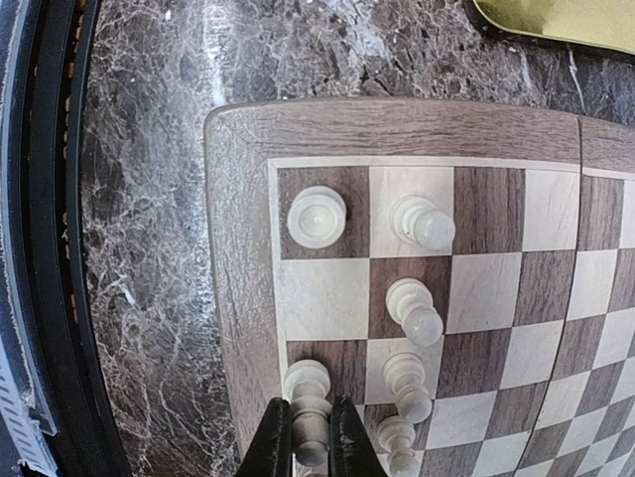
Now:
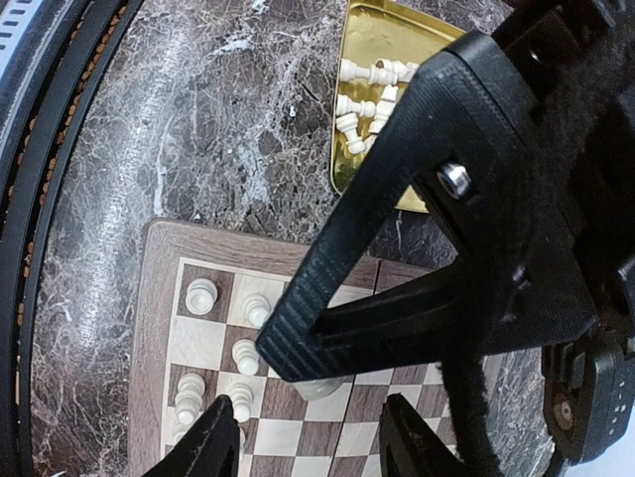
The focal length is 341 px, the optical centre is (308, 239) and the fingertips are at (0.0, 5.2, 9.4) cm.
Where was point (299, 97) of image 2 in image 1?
out of view
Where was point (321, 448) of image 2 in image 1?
[519, 422]
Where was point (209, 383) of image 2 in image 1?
[353, 361]
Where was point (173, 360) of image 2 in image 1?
[288, 335]
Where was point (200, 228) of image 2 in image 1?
[292, 103]
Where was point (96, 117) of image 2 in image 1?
[109, 24]
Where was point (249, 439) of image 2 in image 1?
[420, 431]
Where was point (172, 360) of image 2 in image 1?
[287, 336]
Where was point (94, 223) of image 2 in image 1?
[134, 155]
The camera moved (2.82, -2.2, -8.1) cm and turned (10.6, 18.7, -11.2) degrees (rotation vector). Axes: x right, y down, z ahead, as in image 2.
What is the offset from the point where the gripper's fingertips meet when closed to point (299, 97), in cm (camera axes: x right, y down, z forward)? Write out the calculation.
Match in image 1: out of view, so can't triangulate
Depth by eye ≈ 22.5 cm
Right of the camera ≈ -0.7 cm
Down from the camera ≈ -9.9 cm
From the fingertips = (right, down, depth) - fingertips = (-0.7, -9.9, 22.5) - (0.0, 5.2, 9.4) = (-0.7, -15.1, 13.1) cm
Is that point where the fingertips would close? no
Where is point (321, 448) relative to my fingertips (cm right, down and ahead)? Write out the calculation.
Match in image 1: (519, 422)
Lens distortion: too large to triangulate
Depth by eye ≈ 20.9 cm
Right of the camera ≈ 1.0 cm
Down from the camera ≈ 14.7 cm
From the fingertips = (right, down, depth) - fingertips = (1.0, 14.7, 20.9) - (0.0, 5.2, 9.4) = (1.0, 9.5, 11.5) cm
Is that point where the fingertips would close? no
